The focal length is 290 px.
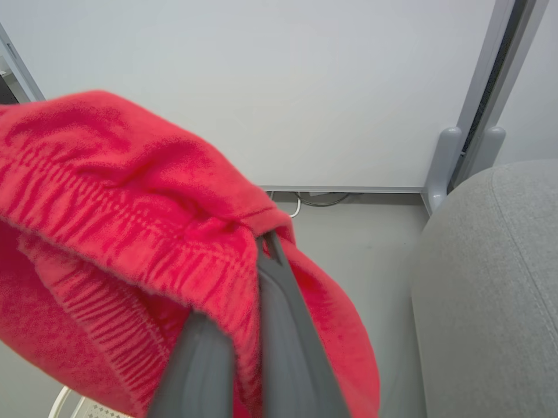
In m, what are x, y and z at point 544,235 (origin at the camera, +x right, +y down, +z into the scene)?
(0.242, 0.025, 0.271)

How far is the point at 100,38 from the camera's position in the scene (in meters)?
0.54

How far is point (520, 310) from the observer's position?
0.24 m

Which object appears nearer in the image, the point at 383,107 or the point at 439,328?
the point at 439,328

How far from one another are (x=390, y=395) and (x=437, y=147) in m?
0.49

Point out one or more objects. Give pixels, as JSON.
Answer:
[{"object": "elastic waistband", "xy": [131, 233]}]

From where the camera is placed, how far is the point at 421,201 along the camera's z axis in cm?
79.0

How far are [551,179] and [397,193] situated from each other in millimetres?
500

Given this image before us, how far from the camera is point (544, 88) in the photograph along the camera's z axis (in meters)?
0.53

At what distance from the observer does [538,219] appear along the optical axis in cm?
28.5

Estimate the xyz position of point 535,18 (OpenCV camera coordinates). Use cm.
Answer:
(40.8, -30.2, 45.4)

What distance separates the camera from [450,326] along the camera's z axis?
324mm

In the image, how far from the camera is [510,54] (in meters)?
0.50

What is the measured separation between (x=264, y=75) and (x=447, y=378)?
559 millimetres

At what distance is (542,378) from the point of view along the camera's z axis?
0.684ft

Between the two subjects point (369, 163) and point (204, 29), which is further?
point (369, 163)

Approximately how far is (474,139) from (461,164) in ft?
0.21

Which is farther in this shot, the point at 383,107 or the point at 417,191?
the point at 417,191
